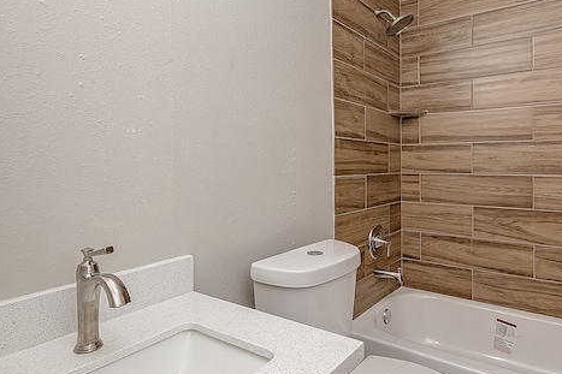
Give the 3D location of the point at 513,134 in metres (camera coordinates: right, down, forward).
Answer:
(1.15, -0.26, 1.82)

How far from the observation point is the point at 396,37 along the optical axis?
213 cm

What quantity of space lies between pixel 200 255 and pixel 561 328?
1.66m

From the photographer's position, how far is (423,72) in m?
2.09

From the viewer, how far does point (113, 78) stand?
901 millimetres

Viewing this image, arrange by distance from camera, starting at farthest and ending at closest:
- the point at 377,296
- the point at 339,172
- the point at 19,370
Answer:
the point at 377,296
the point at 339,172
the point at 19,370

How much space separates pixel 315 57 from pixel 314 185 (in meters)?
0.52

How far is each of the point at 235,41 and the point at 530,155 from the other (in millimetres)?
1507

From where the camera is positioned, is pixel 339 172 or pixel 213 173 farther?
pixel 339 172

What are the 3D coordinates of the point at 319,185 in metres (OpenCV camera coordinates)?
(0.16, -0.01, 1.56)

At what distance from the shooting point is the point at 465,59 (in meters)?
1.94

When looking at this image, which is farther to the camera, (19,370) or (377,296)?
(377,296)

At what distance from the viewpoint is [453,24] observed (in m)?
1.97

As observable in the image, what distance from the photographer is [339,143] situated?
5.47 ft

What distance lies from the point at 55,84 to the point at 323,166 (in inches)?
39.0

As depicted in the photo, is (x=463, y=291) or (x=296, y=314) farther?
(x=463, y=291)

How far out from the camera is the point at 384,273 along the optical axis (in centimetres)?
188

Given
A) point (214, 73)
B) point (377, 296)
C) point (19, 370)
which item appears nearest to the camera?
point (19, 370)

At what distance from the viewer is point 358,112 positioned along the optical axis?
1.79 m

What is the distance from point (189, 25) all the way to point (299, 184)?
2.19 feet

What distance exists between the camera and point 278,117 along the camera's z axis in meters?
1.35

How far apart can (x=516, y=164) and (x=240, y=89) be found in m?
1.45

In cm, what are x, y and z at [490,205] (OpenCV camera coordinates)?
(108, 9, 192)
